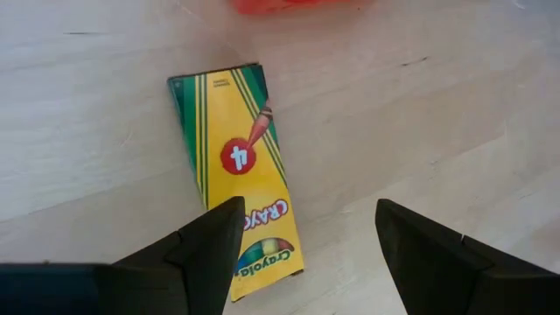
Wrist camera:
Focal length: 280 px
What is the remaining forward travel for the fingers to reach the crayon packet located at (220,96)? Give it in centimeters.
2.0
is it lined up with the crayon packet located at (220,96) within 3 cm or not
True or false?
false
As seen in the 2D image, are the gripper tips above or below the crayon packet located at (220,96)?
below
